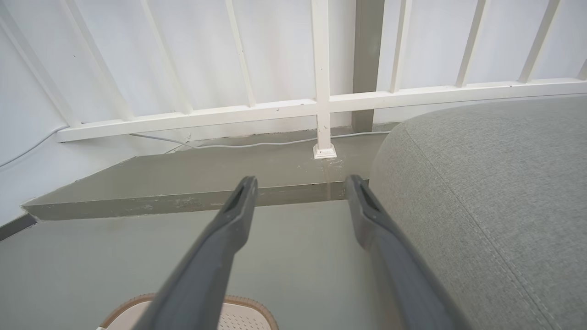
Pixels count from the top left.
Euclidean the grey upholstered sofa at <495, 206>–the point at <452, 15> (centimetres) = 79.9
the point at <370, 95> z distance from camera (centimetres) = 63.0
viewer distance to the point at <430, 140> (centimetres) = 29.4
